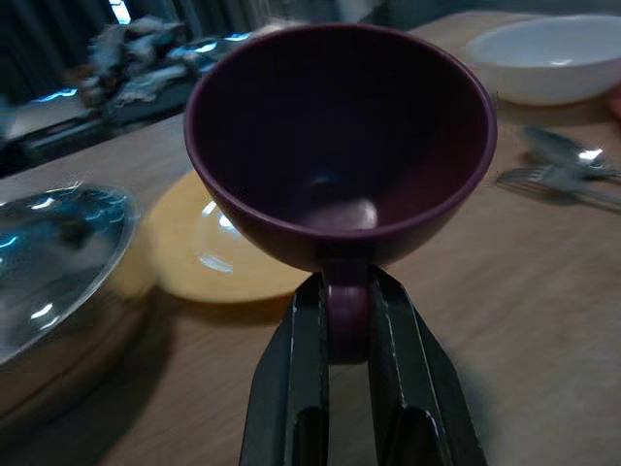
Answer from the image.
camera-to-point (343, 344) distance:
89 millimetres
true distance point (343, 344) to point (175, 418):
131 millimetres
point (570, 399) distance from viewpoint:
153 millimetres
point (263, 326) distance from lens:
213 millimetres
direct distance point (246, 436)–point (263, 326):
150 millimetres
depth of point (240, 85):
127 millimetres
foreground pick, point (175, 418) vs point (133, 330):
point (175, 418)
point (246, 436) depth:
65 millimetres
